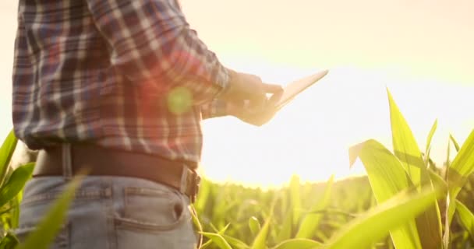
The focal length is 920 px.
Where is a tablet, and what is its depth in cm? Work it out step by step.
Location: (298, 87)
Opposite edges: (276, 103), (327, 70)
Apparent span = sqrt((327 - 276)^2 + (103 - 70)^2) = 61 px
Actual span: about 11.7 cm
Depth = focal length * actual span / apparent span = 920 * 11.7 / 61 = 176.5 cm
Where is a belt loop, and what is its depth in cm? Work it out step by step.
Location: (67, 161)
Opposite edges: (66, 143), (68, 179)
Apparent span = sqrt((68 - 66)^2 + (179 - 143)^2) = 36 px
Actual span: about 6.3 cm
Depth = focal length * actual span / apparent span = 920 * 6.3 / 36 = 161.0 cm
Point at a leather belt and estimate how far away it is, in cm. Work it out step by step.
Location: (120, 166)
Opposite edges: (37, 156), (199, 178)
Apparent span = sqrt((199 - 37)^2 + (178 - 156)^2) = 163 px
Actual span: about 29.0 cm
Depth = focal length * actual span / apparent span = 920 * 29.0 / 163 = 163.7 cm
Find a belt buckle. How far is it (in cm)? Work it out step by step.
Location: (192, 184)
Opposite edges: (192, 170), (192, 202)
Apparent span = 202 - 170 = 32 px
Actual span: about 6.2 cm
Depth = focal length * actual span / apparent span = 920 * 6.2 / 32 = 178.2 cm
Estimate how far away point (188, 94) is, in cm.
165.7
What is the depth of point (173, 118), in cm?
169.0
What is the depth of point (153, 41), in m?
1.559
